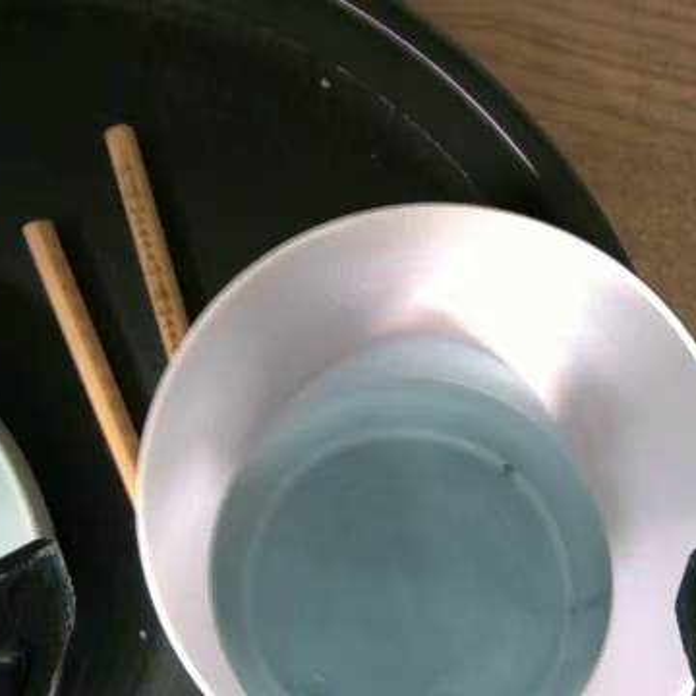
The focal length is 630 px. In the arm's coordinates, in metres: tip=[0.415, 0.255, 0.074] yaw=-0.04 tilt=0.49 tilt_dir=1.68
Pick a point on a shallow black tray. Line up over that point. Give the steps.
Shallow black tray: at (314, 115)
Where the gripper would land: (389, 487)
Error right in the image ≈ -0.021 m
Error up in the image ≈ 0.104 m
Image right, in the arm's axes = (cos(yaw), sin(yaw)) = (cos(-0.04), sin(-0.04)) = (0.999, -0.040)
Image up, in the arm's axes = (-sin(yaw), cos(yaw)) = (0.040, 0.999)
Move = error right × image right + error up × image up = -0.021 × (0.999, -0.040) + 0.104 × (0.040, 0.999) = (-0.017, 0.105) m
New position = tip + move = (0.415, 0.255) + (-0.017, 0.105) = (0.398, 0.360) m
Distance to move = √((-0.017)² + 0.105²) = 0.106 m
Lined up to begin with (within 0.02 m)? 0.106 ≥ 0.02, so no
